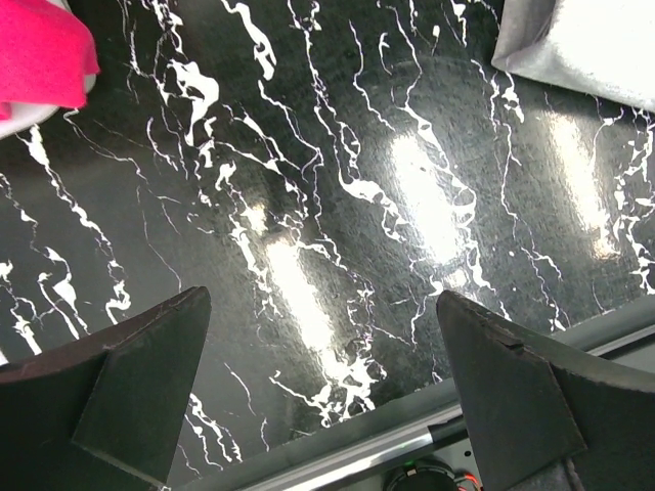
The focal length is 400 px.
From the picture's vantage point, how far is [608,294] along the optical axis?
32.5 centimetres

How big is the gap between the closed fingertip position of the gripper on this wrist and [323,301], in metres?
0.17

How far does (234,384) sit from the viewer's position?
33.1 cm

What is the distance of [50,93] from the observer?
0.516 feet

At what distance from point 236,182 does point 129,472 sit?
0.23 meters

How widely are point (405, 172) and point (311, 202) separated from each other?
74 mm

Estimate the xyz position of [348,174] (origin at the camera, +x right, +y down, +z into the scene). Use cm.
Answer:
(1.5, -5.6, 29.9)

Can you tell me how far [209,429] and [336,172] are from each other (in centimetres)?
24.0

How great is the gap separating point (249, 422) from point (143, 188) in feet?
0.69

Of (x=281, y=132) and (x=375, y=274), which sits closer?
(x=281, y=132)

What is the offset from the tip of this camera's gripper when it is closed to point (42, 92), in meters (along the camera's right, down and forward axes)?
(-0.111, -0.081, 0.006)

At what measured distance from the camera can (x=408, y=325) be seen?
32.5cm

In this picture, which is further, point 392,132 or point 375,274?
point 375,274

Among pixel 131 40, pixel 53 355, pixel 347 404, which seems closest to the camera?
pixel 53 355

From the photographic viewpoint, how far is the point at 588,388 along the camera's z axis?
66 mm

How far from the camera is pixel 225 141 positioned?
11.45 inches

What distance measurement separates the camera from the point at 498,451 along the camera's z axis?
3.93 inches

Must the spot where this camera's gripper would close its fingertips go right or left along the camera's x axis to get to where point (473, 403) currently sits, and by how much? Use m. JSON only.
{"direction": "right", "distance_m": 0.044}

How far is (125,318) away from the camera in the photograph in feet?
1.03

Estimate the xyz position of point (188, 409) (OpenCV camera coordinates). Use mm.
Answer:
(-118, 135, 334)

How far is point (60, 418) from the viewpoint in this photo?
2.65 inches

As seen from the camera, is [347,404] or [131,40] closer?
[131,40]

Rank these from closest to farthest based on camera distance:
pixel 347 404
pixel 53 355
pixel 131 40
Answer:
pixel 53 355
pixel 131 40
pixel 347 404

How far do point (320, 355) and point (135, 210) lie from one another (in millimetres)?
184

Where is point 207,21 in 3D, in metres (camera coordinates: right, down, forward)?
(-0.084, -0.158, 0.274)

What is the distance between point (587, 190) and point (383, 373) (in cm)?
21.8

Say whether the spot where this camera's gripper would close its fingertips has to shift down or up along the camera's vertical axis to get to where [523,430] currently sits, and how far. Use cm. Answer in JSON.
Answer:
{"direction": "down", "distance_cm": 2.1}
